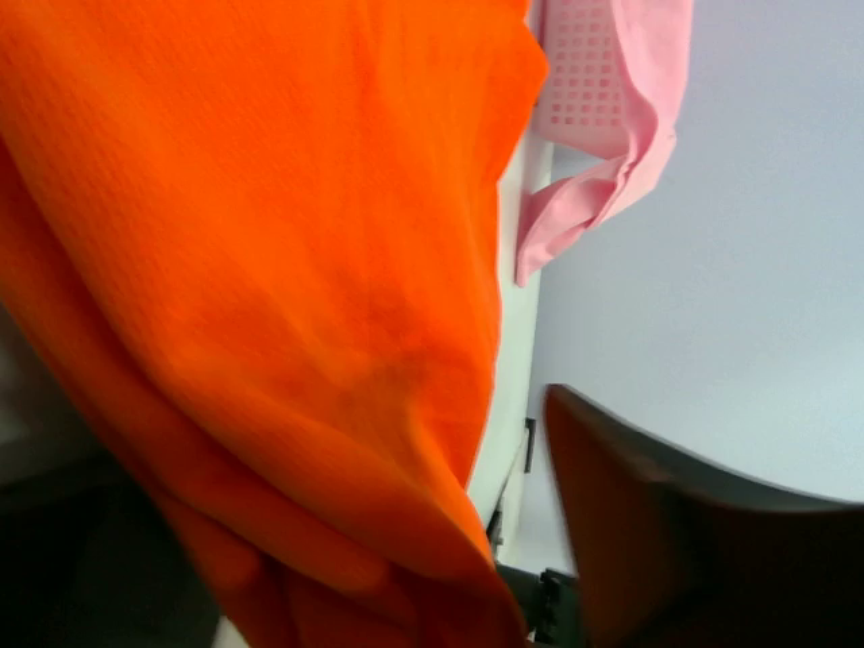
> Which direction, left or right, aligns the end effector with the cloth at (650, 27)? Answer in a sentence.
Aligning the TCP with the cloth at (650, 27) requires a shift to the right.
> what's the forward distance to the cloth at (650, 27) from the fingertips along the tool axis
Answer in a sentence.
Looking down the gripper's axis, the fingertips are behind the cloth at (650, 27) by 0.330 meters.
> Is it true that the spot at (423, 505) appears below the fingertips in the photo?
Yes.
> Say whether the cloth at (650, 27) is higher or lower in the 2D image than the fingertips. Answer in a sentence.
In the 2D image, the cloth at (650, 27) appears higher than the fingertips.
